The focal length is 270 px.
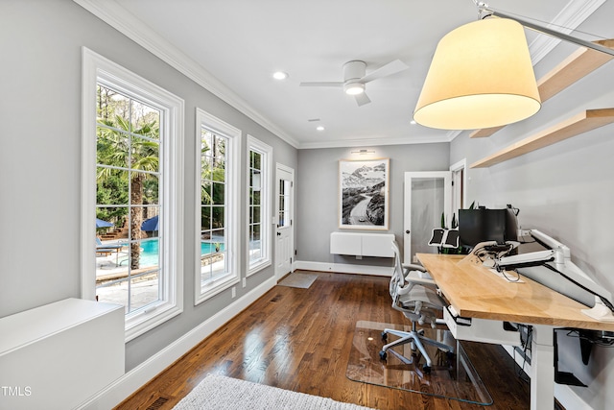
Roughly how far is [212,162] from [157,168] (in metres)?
0.77

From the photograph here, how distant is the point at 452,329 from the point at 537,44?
2.19 meters

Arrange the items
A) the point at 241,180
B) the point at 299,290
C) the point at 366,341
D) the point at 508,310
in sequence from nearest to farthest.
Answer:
the point at 508,310 → the point at 366,341 → the point at 241,180 → the point at 299,290

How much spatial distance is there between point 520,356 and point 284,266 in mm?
3562

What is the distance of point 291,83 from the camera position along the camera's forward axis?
2.85 m

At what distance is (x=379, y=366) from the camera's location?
7.51 ft

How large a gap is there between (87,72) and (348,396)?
2.71 meters

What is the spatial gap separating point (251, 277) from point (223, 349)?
129cm

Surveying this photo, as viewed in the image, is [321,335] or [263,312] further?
[263,312]

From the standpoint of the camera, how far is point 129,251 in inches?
81.3

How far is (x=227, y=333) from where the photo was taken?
9.32 ft

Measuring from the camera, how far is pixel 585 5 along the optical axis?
1.60 meters

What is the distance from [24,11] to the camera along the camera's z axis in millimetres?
1356

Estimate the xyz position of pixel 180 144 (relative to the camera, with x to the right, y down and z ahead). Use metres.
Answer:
(-1.11, -0.53, 2.38)

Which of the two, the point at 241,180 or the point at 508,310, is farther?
the point at 241,180

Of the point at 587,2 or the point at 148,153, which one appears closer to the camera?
the point at 587,2

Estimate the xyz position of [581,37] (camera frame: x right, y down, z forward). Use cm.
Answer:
(171, -104, 169)

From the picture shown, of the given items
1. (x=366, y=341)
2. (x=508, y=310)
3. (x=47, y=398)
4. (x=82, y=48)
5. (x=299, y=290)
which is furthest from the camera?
(x=299, y=290)

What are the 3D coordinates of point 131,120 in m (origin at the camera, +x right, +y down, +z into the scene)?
(-1.35, -0.65, 2.10)

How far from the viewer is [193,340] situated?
254 centimetres

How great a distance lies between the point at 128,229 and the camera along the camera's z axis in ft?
6.72

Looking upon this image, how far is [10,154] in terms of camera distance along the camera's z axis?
1.30 meters

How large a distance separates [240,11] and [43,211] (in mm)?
1657
